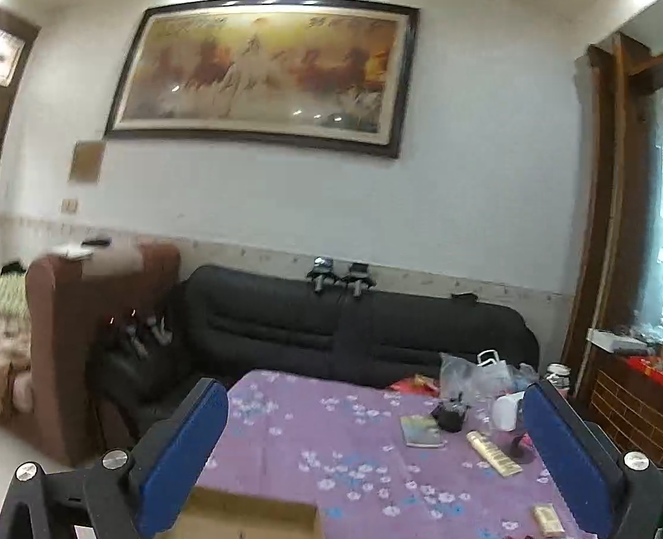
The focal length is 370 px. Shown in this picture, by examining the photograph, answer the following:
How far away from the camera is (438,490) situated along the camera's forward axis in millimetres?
518

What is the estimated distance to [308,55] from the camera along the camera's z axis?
1.87 m

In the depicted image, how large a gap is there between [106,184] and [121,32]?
1.19 meters

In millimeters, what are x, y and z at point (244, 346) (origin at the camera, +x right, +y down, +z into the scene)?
(-416, 362, 1675)

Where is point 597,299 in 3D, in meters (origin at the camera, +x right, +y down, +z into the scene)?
(1.387, 0.154, 1.552)

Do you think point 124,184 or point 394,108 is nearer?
point 394,108

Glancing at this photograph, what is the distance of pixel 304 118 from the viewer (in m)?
1.91

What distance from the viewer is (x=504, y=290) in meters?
1.90

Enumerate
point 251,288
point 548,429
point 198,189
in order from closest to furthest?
point 548,429 < point 251,288 < point 198,189

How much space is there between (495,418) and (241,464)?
1.837 ft

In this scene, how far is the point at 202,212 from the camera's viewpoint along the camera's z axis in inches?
79.20

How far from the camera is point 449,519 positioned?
1.455 feet

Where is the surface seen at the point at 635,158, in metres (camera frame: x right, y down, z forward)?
(1.485, -0.571, 1.285)

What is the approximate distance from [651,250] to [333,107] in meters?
1.86

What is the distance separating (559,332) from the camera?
1.89 meters

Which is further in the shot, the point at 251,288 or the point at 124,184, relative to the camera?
the point at 124,184

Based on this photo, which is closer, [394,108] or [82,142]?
[394,108]

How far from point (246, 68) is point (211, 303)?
4.473 ft

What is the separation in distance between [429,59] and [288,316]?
1639mm

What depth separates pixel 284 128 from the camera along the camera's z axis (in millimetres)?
1921

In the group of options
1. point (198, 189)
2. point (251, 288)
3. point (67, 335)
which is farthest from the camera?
point (198, 189)

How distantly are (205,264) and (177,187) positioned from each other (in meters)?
0.52

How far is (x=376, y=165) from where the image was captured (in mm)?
1907
